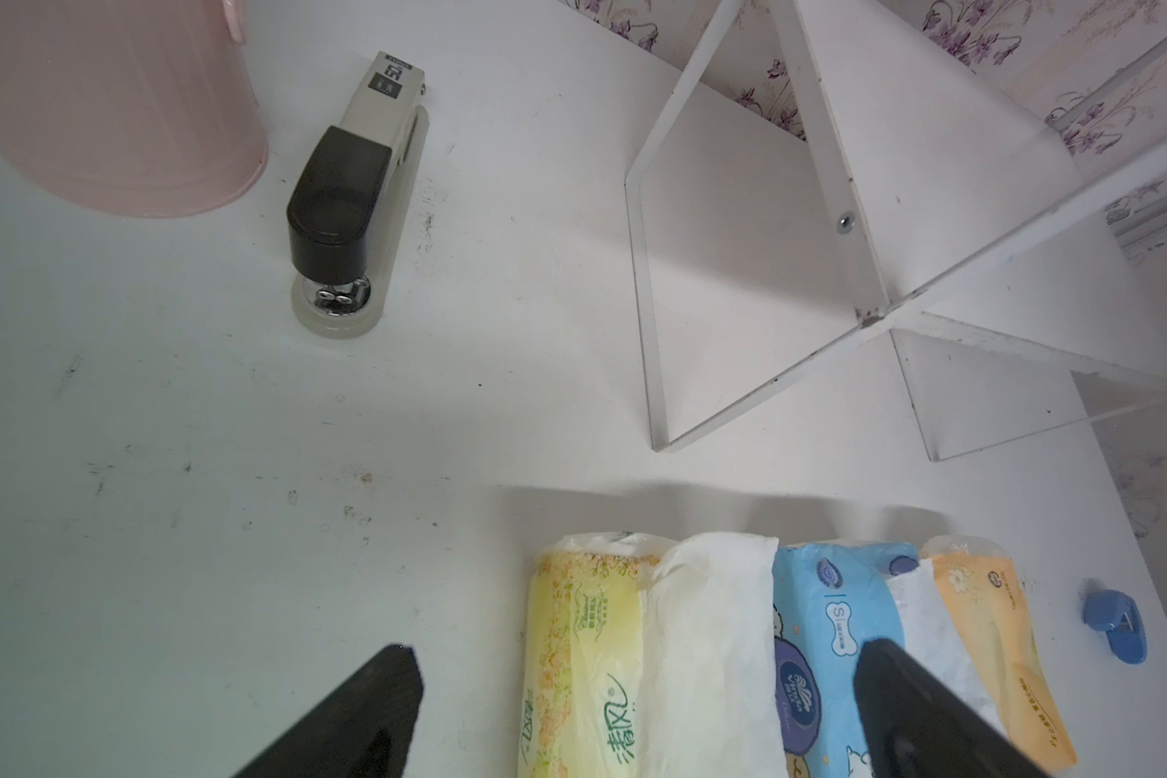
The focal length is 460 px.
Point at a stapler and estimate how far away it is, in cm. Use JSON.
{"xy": [347, 208], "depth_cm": 18.8}
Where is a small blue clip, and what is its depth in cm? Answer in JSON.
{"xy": [1110, 614], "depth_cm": 42.9}
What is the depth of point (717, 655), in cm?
21.1
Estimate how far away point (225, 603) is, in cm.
17.3
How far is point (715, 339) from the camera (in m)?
0.339
